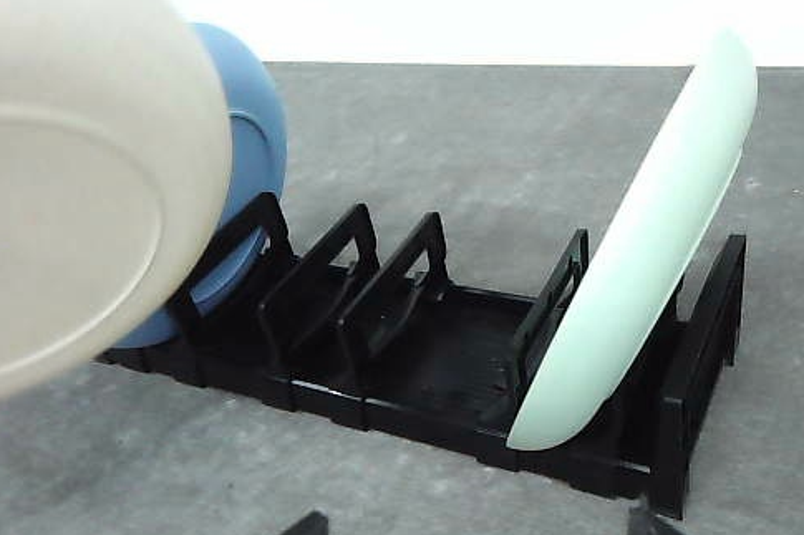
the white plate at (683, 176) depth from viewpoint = 0.244 m
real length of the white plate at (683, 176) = 0.166 m
